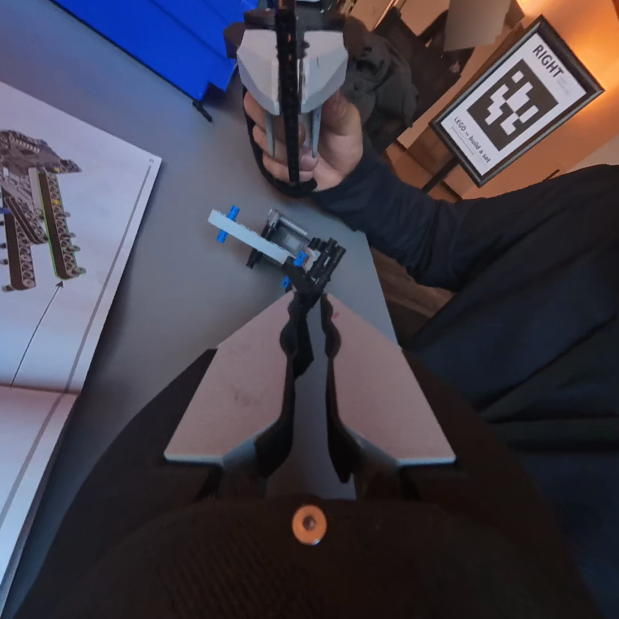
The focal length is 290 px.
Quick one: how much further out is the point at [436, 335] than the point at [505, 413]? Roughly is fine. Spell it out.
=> Three inches.
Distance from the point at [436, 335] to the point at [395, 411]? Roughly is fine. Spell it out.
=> Eleven inches.
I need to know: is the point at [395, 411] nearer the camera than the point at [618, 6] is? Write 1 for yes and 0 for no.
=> 1
